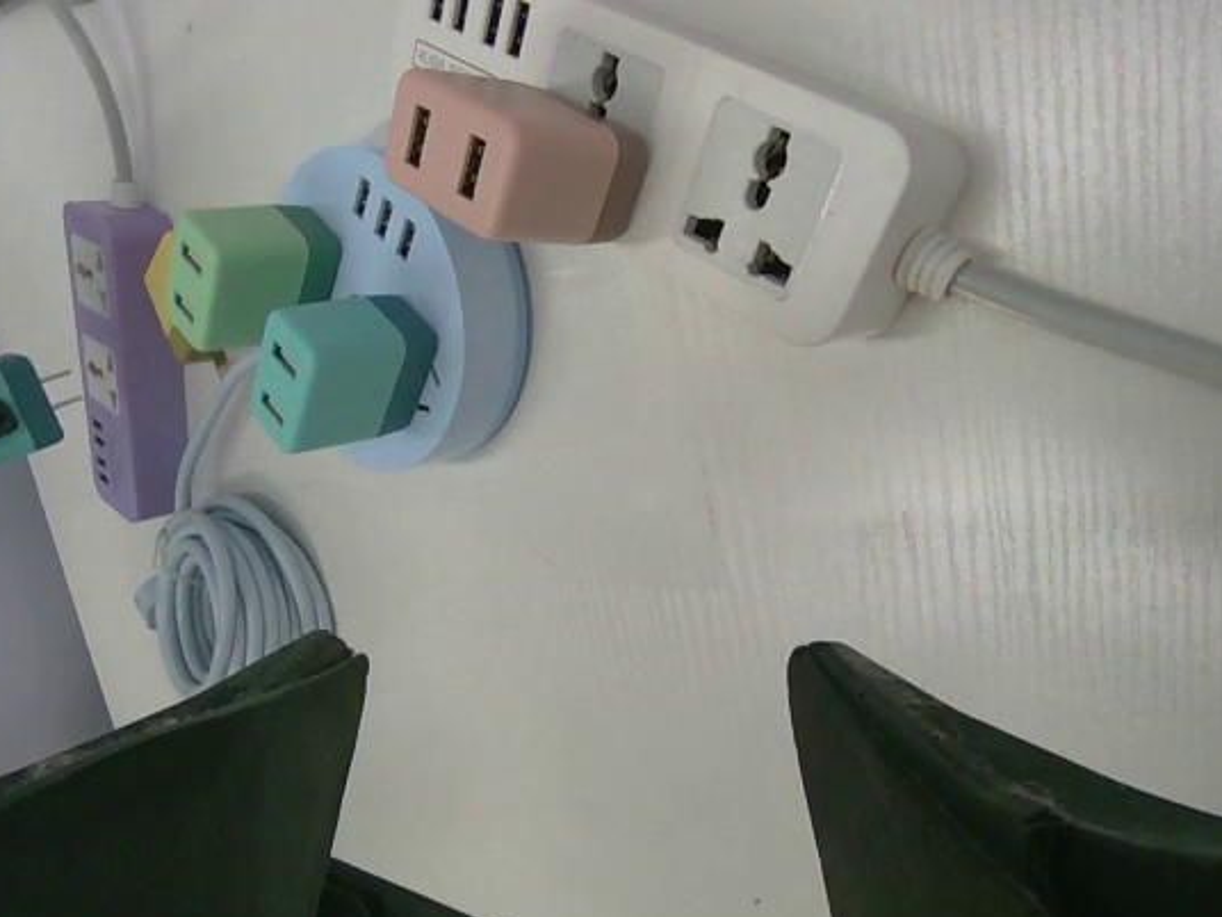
Question: In the camera's view, which way would the white power strip at x=787, y=192 need to slide to line up with the round power strip at x=459, y=279: left or right?
1. right
2. left
Answer: 2

Question: If you nudge a selection box from the teal plug at x=343, y=363 to the white power strip at x=787, y=192 on this image using arrow keys, do you press right or left?
1. left
2. right
Answer: 2

Question: Which side of the image, right or left, is nearer to the teal plug at x=343, y=363?
1. left
2. right
Answer: 1

Question: To set a block down between the round power strip at x=459, y=279 and the green plug at x=251, y=261 in the image, which side of the round power strip at x=459, y=279 should it go on, right or left?
1. left
2. right
Answer: 1

Question: Which side of the photo, top or bottom, should a crop start from so that the teal plug at x=343, y=363 disappears before the white power strip at x=787, y=192?
1. bottom
2. top
Answer: 1

